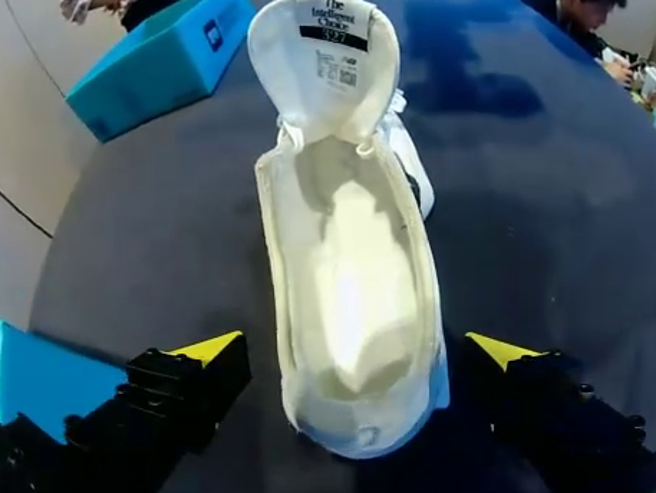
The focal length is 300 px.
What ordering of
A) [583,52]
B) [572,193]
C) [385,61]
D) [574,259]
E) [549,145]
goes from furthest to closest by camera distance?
[583,52]
[549,145]
[572,193]
[574,259]
[385,61]

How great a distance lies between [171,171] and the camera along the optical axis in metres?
0.35

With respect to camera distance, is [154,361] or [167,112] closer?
[154,361]

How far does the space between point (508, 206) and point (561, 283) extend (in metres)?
0.08

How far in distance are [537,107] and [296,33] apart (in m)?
0.29

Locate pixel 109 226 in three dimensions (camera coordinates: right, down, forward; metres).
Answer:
(-0.301, -0.020, 0.338)

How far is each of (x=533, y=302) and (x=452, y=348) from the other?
6.8 centimetres

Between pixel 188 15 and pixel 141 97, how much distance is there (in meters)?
0.16

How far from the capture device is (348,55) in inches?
4.72

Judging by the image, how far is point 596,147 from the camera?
214 millimetres

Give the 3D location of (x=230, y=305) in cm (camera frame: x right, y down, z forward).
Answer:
(-8.1, 4.9, 23.9)

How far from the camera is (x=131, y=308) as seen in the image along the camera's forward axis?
264mm

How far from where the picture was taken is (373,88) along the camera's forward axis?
124mm

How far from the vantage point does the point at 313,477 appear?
0.16 meters

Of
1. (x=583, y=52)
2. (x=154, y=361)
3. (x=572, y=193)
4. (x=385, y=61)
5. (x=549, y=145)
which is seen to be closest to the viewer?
(x=154, y=361)

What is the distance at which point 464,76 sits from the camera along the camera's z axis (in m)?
0.30

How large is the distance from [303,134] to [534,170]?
0.694 ft

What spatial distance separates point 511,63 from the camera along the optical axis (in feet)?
0.99

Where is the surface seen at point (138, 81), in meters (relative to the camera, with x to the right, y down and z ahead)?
(-0.321, -0.260, 0.374)

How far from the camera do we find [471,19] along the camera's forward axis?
384 mm

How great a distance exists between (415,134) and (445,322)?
0.18 m

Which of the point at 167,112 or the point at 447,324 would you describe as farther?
the point at 167,112

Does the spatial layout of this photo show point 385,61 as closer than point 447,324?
Yes
